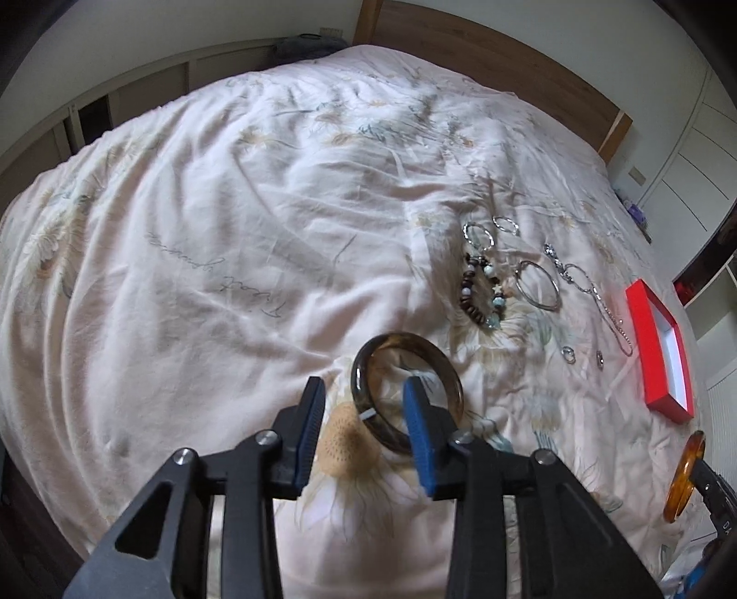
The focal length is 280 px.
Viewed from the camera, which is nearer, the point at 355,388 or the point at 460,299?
the point at 355,388

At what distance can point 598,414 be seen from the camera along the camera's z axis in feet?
0.65

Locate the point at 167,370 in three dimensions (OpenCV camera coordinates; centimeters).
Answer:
(-12.2, 3.7, 14.1)

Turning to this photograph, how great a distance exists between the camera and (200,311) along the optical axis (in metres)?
0.17

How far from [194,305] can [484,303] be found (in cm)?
23.8

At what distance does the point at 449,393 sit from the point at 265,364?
115 mm

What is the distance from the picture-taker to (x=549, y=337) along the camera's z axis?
0.789 ft

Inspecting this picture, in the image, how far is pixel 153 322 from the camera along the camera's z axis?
0.494 ft

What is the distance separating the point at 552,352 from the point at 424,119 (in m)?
0.51

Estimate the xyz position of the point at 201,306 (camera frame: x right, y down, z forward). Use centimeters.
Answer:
(-11.0, -0.3, 16.8)

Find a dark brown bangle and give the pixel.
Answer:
(361,378)

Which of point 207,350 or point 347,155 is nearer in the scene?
point 207,350

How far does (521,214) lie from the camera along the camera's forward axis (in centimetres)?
35.4

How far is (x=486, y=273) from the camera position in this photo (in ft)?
0.85

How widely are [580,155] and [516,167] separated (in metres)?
1.04

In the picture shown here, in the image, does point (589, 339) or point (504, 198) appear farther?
point (504, 198)

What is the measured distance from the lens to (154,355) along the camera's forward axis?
142mm

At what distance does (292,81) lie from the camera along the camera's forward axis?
1.852 ft
